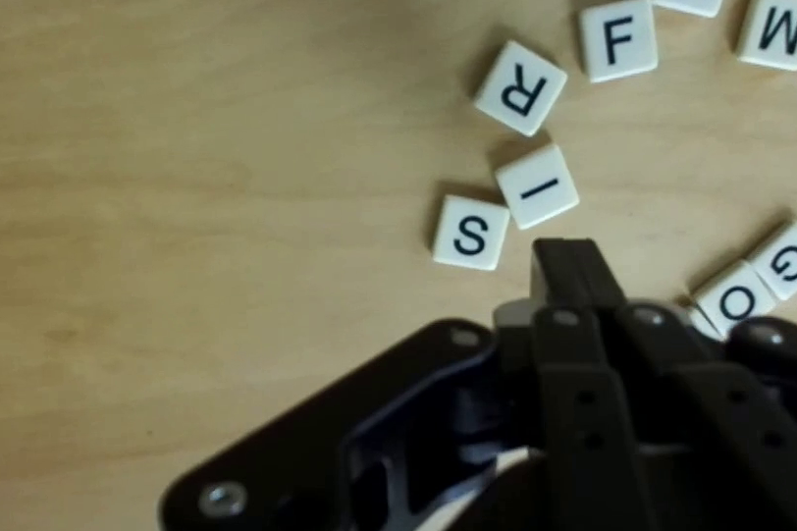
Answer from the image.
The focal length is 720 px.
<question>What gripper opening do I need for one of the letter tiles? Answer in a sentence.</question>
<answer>One of the letter tiles is roughly 0.019 metres across.</answer>
